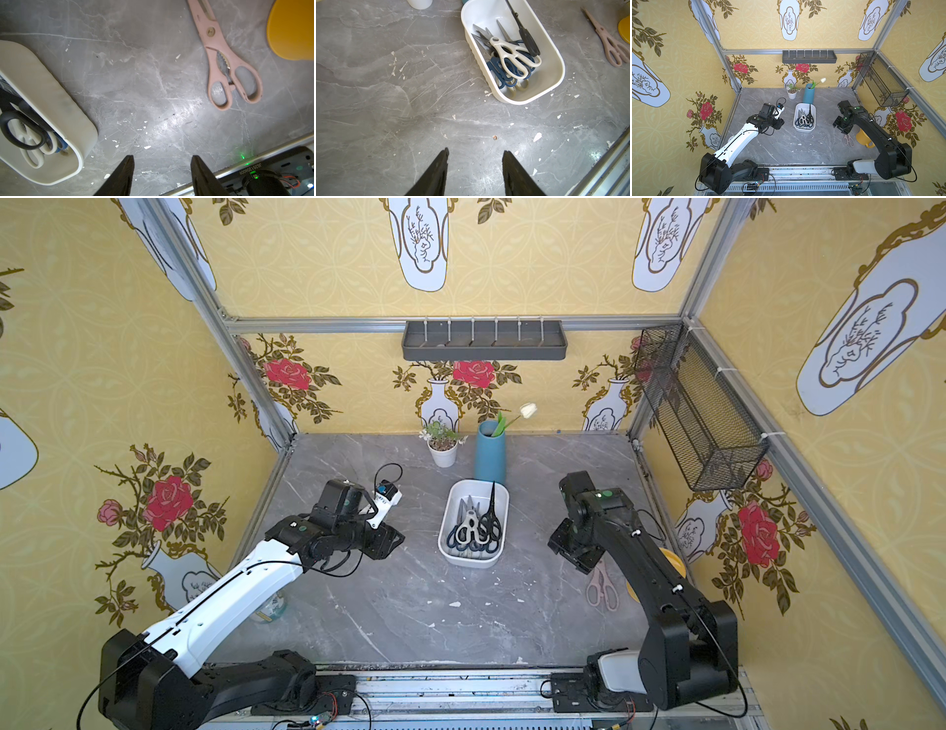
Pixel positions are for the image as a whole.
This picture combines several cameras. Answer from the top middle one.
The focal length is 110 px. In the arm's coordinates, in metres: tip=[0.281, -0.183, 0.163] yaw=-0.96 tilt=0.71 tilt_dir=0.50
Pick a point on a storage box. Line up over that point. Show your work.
Storage box: at (552, 71)
Where the gripper would land: (467, 136)
Error right in the picture ≈ 0.185 m
Error up in the picture ≈ 0.130 m
Picture right, in the arm's axes = (cos(yaw), sin(yaw)) = (cos(-0.96), sin(-0.96)) = (0.574, -0.819)
Picture up, in the arm's axes = (-sin(yaw), cos(yaw)) = (0.819, 0.574)
Move = error right × picture right + error up × picture up = 0.185 × (0.574, -0.819) + 0.130 × (0.819, 0.574) = (0.213, -0.077) m
Target = tip + move = (0.281, -0.183) + (0.213, -0.077) = (0.494, -0.260) m
Length of the move = √(0.213² + (-0.077)²) = 0.226 m
Lined up before the move (within 0.02 m)? 0.226 ≥ 0.02, so no
